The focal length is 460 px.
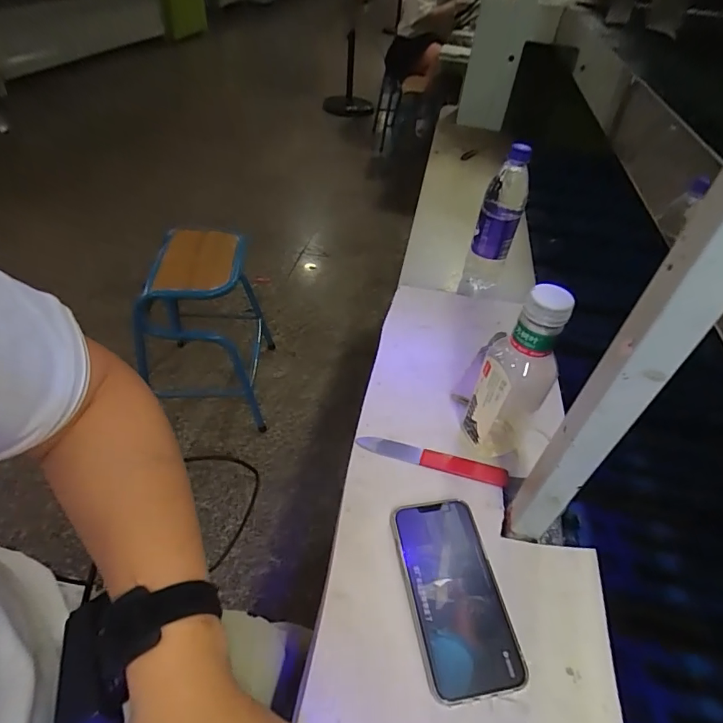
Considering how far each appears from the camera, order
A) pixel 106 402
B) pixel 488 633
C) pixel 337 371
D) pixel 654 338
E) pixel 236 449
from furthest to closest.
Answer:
pixel 337 371
pixel 236 449
pixel 488 633
pixel 106 402
pixel 654 338

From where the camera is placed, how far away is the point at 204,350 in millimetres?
1572

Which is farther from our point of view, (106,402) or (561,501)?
(561,501)

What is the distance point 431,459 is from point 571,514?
198 mm

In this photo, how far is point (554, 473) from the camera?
0.37 meters

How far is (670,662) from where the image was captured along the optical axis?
0.45m

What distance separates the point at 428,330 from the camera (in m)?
0.66

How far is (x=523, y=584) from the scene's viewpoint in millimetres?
426

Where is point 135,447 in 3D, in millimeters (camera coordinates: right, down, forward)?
(-166, 63, 335)

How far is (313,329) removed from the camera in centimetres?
173.8

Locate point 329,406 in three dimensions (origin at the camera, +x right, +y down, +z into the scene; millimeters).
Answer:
(-103, 145, 1476)

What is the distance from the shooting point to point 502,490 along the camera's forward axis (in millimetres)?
486

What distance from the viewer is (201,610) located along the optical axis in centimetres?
28.5

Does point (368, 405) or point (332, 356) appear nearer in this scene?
point (368, 405)

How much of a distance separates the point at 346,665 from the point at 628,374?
31.2 cm

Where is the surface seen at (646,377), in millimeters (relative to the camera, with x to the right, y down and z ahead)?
(181, 10, 289)

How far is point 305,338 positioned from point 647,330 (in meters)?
1.49

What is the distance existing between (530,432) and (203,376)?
1.28 m

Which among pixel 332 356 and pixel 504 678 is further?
pixel 332 356

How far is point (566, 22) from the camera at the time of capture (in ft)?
3.60

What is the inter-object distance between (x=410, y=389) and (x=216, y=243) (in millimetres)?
975

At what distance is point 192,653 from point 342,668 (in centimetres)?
16.2

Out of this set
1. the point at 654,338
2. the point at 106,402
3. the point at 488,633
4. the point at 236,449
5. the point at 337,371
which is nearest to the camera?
the point at 654,338
